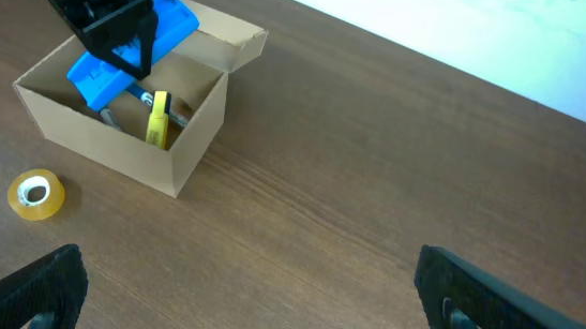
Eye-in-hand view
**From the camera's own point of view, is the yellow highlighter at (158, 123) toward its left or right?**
left

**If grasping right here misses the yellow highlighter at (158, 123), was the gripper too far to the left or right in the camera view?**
right

